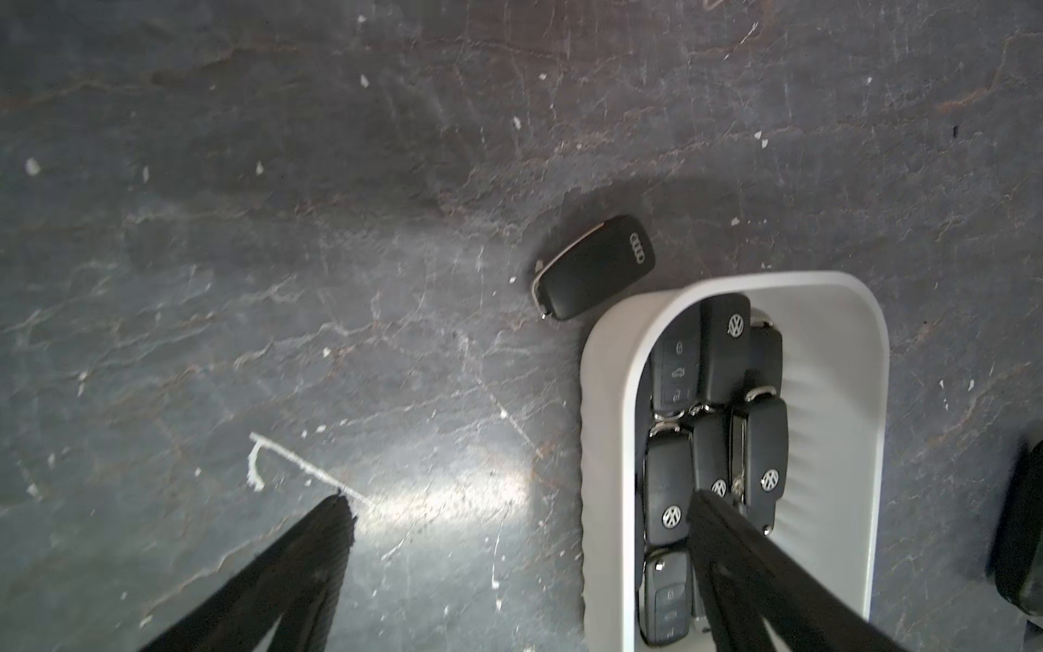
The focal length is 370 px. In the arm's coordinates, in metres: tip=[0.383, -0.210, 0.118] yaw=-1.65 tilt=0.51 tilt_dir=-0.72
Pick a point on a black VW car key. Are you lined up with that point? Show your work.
Black VW car key: at (758, 422)
Where the gripper would land: (458, 403)
Gap right in the picture ≈ 0.174 m
Gap up in the picture ≈ -0.019 m
Picture right, in the arm's axes = (cos(yaw), sin(yaw)) = (cos(-1.65), sin(-1.65)) = (-0.079, -0.997)
Picture up, in the arm's axes = (-sin(yaw), cos(yaw)) = (0.997, -0.079)
Move = gap right × picture right + gap up × picture up = 0.174 × (-0.079, -0.997) + (-0.019) × (0.997, -0.079) = (-0.033, -0.172) m
New position = tip + move = (0.383, -0.210) + (-0.033, -0.172) = (0.350, -0.382) m
Distance to move = √((-0.033)² + (-0.172)²) = 0.175 m
Lined up (within 0.02 m)? 0.175 ≥ 0.02, so no
